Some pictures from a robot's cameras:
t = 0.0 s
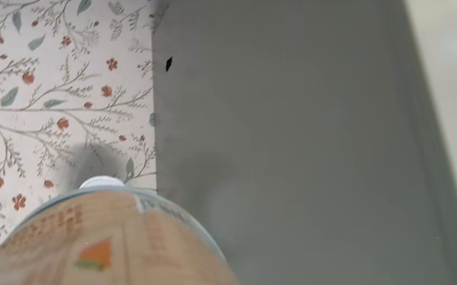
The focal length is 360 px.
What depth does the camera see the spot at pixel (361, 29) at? 20.5 cm
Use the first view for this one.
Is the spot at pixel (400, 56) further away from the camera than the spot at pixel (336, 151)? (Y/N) N
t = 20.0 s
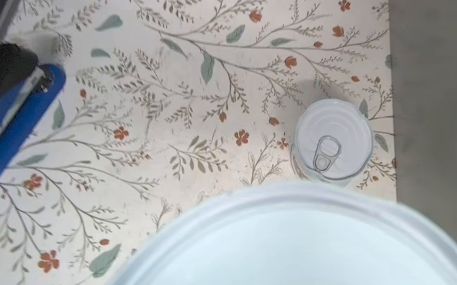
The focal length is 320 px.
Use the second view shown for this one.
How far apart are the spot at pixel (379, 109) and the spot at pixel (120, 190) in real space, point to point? 29.2 cm
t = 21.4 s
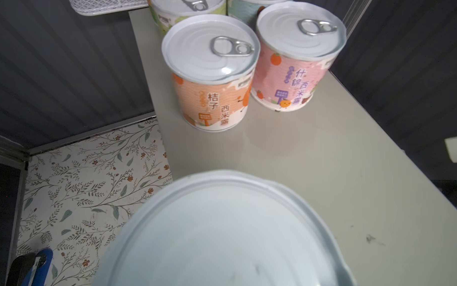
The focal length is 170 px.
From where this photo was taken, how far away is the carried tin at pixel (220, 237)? 8.9 cm
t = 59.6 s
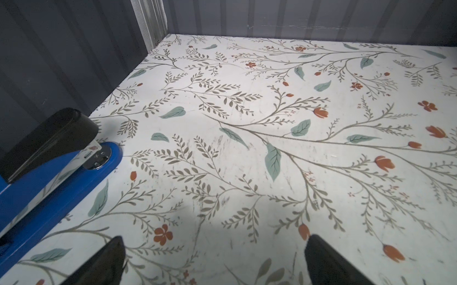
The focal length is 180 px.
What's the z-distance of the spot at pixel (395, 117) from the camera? 21.4 cm
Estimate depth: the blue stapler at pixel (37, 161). 12.3 cm
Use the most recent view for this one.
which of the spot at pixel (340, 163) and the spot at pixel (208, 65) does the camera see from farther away The spot at pixel (208, 65)
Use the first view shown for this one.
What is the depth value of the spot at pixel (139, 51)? 50.8 cm
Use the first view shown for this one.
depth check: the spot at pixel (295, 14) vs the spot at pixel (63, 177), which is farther The spot at pixel (63, 177)
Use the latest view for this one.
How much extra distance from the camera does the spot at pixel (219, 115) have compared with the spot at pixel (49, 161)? 9.2 cm
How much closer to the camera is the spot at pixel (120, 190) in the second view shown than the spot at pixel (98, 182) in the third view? 12.9 cm
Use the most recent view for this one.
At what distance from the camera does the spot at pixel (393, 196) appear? 16.0 cm
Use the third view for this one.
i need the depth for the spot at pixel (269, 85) 16.0 cm
